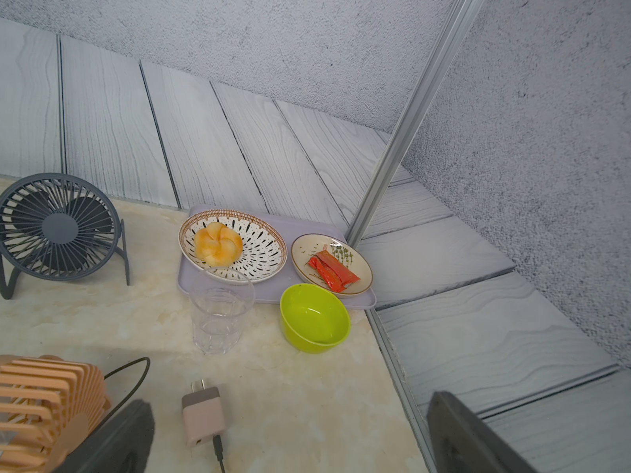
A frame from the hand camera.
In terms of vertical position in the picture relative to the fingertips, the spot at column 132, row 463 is further down.
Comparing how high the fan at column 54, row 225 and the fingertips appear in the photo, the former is higher.
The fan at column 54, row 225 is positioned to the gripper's left.
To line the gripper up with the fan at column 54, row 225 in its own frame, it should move 11.0 inches to the left and 1.2 inches down.
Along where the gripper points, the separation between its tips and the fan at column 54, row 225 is 9.6 inches.
